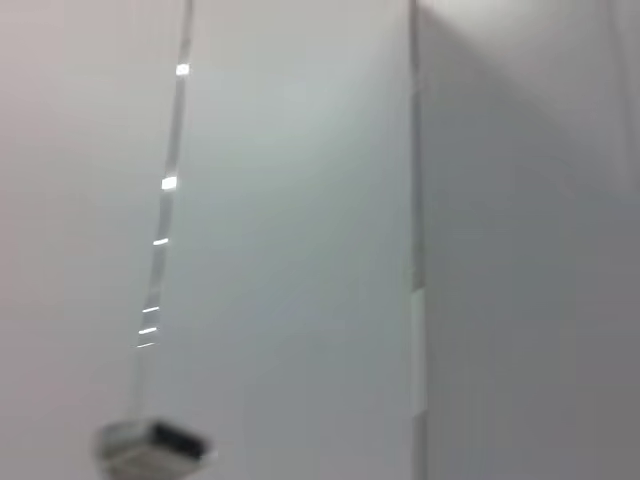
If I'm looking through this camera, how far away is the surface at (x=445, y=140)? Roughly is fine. I'd estimate 97 cm.
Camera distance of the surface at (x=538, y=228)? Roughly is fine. The camera is 80 cm from the surface at (x=538, y=228).
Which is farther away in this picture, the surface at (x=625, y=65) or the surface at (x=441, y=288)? The surface at (x=441, y=288), it's more distant.
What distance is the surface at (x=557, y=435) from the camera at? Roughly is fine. I'd say 74 cm.
